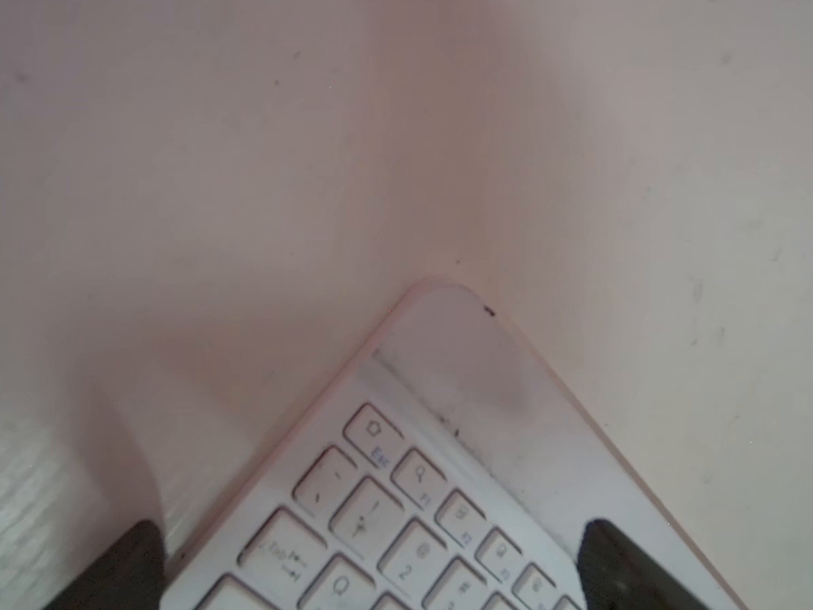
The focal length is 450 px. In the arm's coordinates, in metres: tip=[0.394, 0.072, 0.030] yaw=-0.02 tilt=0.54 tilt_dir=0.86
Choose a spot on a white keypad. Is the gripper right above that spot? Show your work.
White keypad: pixel (380, 441)
Spot straight below the gripper: (348, 512)
Error right in the image: about 0.008 m
Error up in the image: about 0.016 m
Image right, in the arm's axes = (cos(yaw), sin(yaw)) = (cos(-0.02), sin(-0.02)) = (1.000, -0.020)
Image up, in the arm's axes = (-sin(yaw), cos(yaw)) = (0.020, 1.000)
Move = error right * image right + error up * image up = 0.008 * (1.000, -0.020) + 0.016 * (0.020, 1.000) = (0.008, 0.016) m
Target = tip + move = (0.394, 0.072) + (0.008, 0.016) = (0.402, 0.088) m
Distance to move = sqrt(0.008^2 + 0.016^2) = 0.018 m
Lined up (within 0.02 m)? 0.018 < 0.02, so yes
